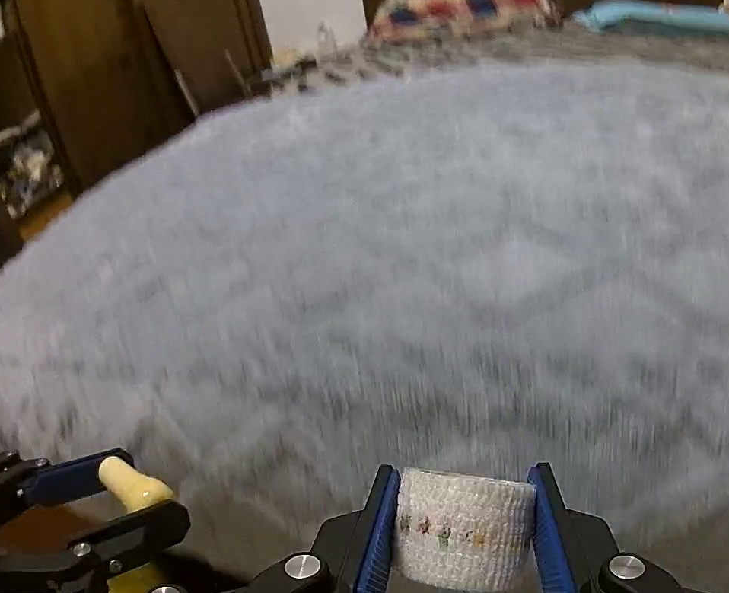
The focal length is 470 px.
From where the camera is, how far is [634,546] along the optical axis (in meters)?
0.14

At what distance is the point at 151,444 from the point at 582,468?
0.23m

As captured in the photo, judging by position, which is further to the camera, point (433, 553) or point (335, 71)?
point (335, 71)

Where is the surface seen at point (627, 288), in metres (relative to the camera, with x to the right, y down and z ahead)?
(0.112, -0.006, 0.181)

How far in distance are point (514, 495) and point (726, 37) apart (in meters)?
1.72

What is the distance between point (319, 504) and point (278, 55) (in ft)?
7.62

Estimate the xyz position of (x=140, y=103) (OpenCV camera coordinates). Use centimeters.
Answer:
(-83.5, -70.9, 146.6)

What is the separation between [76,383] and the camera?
287 millimetres

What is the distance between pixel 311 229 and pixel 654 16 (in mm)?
1491

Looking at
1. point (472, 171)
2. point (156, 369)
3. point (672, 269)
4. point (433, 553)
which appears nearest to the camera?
point (433, 553)

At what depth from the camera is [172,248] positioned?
1.214 ft

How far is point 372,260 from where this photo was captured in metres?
0.26

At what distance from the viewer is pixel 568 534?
0.244 ft

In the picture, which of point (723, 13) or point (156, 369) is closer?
point (156, 369)

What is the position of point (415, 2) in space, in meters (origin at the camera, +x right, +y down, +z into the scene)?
(0.119, -1.041, 1.417)

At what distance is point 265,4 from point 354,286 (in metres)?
2.29

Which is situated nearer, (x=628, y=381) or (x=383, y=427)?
(x=628, y=381)

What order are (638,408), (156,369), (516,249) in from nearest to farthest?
(638,408) → (516,249) → (156,369)

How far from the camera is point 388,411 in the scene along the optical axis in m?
0.19

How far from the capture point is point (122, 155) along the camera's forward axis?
4.715 feet

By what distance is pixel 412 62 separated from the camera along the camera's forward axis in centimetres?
111.3

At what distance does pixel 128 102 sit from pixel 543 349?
1.72 m

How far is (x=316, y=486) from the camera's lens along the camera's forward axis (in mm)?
203
